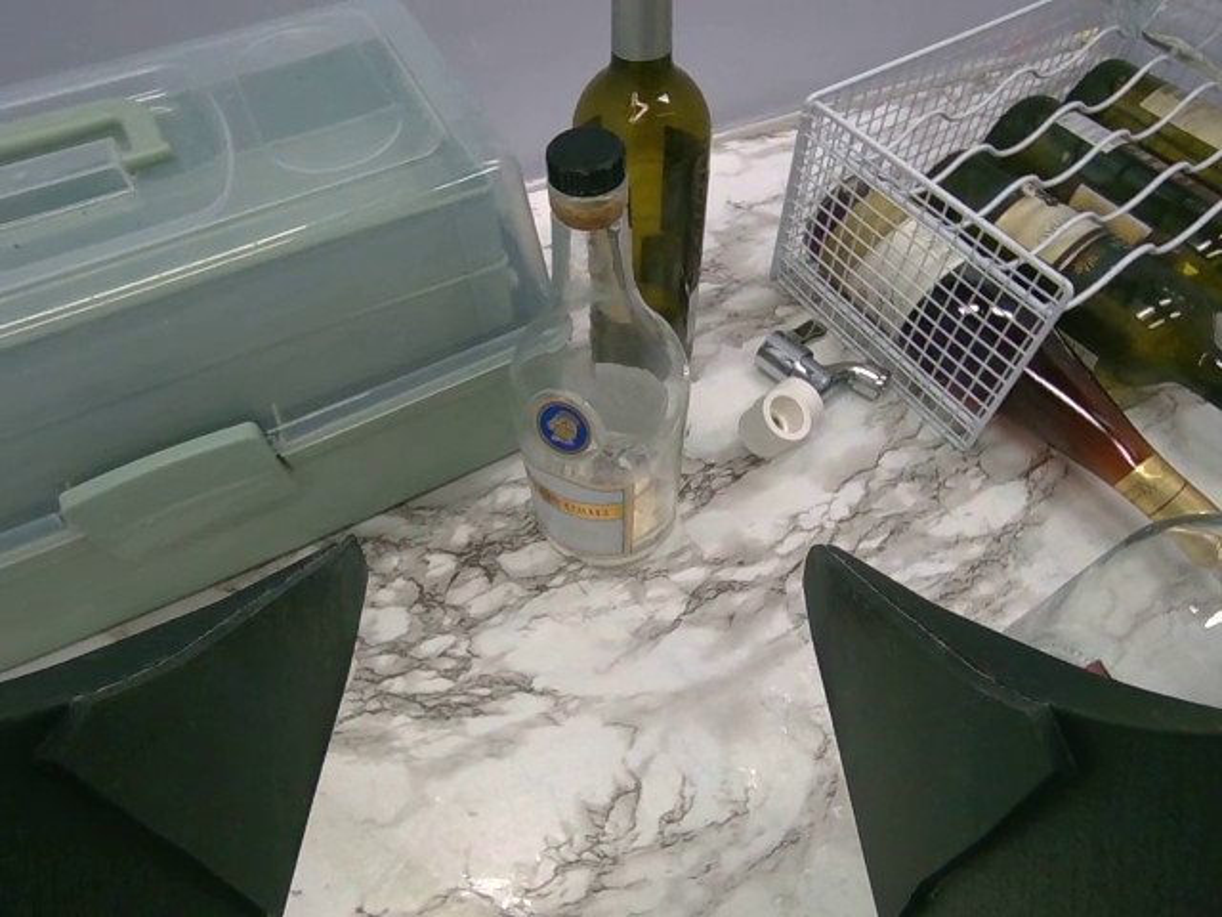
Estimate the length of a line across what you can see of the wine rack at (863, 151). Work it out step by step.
True span ≈ 33.2 cm
Edges: (828, 328), (1141, 36)
Apparent span = √((1141 − 828)² + (328 − 36)²) = 428 px
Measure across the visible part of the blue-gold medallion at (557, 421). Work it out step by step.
True span ≈ 2.7 cm
Edges: (542, 406), (584, 448)
Apparent span = √((584 − 542)² + (448 − 406)²) = 59 px
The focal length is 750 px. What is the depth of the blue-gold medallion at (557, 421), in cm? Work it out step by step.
Depth = focal length × true span / apparent span = 750 × 2.7 / 59 = 34.3 cm
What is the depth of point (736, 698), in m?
0.409
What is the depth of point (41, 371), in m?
0.300
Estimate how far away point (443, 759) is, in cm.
39.5
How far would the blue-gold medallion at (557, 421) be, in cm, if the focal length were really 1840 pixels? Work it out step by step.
Depth = focal length × true span / apparent span = 1840 × 2.7 / 59 = 84.2 cm
